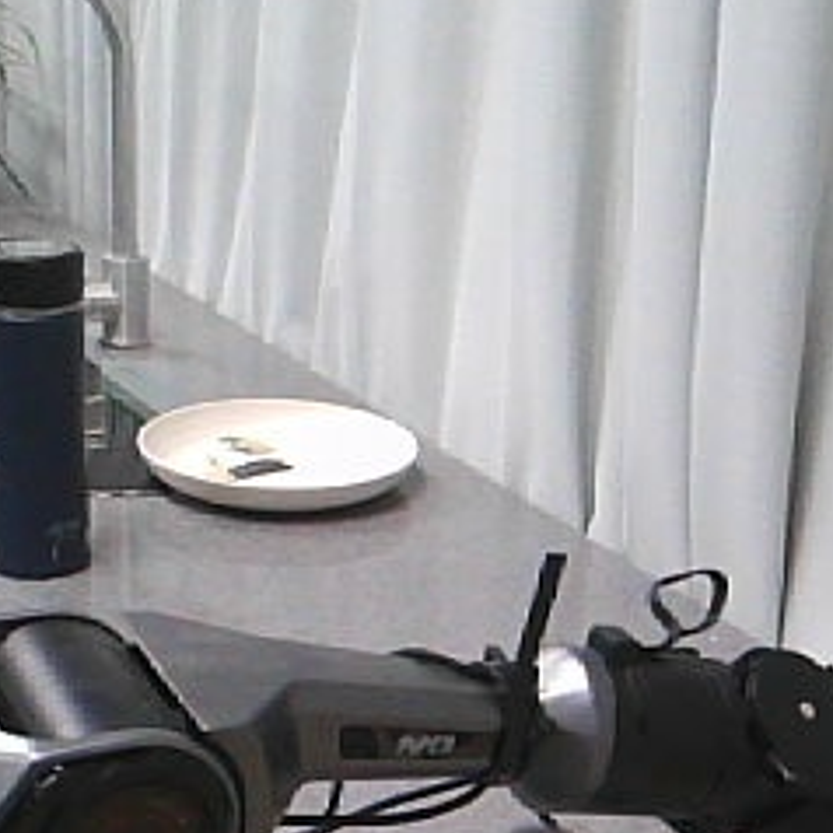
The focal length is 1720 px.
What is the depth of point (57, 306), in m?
1.10
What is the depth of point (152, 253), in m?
2.05
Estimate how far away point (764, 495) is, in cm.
111.6
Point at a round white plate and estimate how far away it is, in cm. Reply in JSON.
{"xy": [246, 453], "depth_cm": 139.0}
